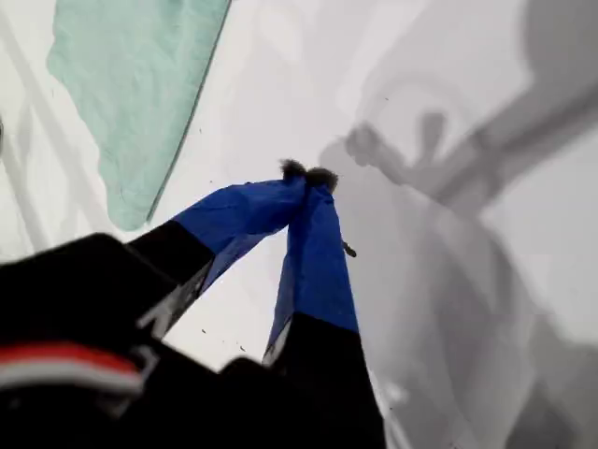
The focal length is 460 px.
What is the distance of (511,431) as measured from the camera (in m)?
0.164

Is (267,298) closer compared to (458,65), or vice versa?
(458,65)

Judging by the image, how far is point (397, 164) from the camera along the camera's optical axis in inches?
6.95

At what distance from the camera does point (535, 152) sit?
0.143 m

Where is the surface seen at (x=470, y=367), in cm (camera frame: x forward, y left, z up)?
(17.1, -6.5, -5.3)

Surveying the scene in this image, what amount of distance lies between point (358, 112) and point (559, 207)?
81 mm

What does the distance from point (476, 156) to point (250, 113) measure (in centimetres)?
11.5

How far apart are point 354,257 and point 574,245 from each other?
0.083 meters

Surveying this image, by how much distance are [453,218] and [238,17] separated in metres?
0.142

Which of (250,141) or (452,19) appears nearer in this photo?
(452,19)

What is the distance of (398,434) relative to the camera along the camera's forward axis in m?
0.200

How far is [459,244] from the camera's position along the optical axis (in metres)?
0.166

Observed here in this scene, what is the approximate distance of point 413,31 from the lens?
0.535 ft

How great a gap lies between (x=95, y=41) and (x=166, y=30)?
10.1 cm

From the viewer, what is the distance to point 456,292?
170 millimetres

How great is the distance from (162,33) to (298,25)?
9.8 centimetres

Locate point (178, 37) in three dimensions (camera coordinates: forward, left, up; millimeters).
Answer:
(245, 62, 99)

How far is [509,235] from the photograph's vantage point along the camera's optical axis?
153 mm

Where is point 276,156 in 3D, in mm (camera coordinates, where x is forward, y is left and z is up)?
(221, 10, 33)

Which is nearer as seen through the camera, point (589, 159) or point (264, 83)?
point (589, 159)

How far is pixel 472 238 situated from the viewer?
16.2 cm
